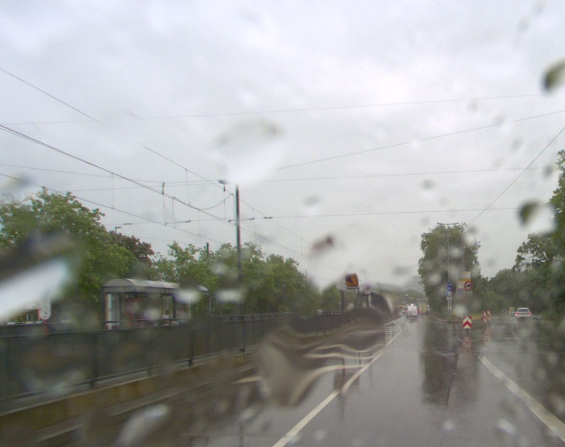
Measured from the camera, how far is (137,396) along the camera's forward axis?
8232 mm

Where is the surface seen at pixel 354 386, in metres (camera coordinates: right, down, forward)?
(4.24, 9.56, 27.39)

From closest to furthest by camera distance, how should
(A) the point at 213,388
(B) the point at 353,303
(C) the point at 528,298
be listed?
(A) the point at 213,388
(C) the point at 528,298
(B) the point at 353,303

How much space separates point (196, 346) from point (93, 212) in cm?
4032

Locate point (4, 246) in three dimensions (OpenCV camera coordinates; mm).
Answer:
(-21174, 2400, 46073)

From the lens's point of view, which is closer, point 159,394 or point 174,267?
point 159,394

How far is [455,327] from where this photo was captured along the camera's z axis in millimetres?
26977

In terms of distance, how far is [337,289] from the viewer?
1124 inches

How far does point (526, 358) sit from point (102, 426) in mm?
25174

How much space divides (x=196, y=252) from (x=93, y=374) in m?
73.9

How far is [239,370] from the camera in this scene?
11.2 m

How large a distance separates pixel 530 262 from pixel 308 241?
39.4 m

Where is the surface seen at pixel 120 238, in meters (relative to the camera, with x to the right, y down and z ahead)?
(-19.77, 2.56, 70.88)

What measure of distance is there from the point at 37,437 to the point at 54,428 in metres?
0.40

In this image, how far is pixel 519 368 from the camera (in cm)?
2476

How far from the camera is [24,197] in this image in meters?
48.1

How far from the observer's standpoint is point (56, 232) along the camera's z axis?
4475cm

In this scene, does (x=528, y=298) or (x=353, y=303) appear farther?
(x=353, y=303)

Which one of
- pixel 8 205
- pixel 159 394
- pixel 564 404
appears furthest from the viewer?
pixel 8 205

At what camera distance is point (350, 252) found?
28672 mm

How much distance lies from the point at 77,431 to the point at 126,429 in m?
0.60

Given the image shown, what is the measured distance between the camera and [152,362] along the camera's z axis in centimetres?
903

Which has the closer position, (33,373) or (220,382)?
(33,373)
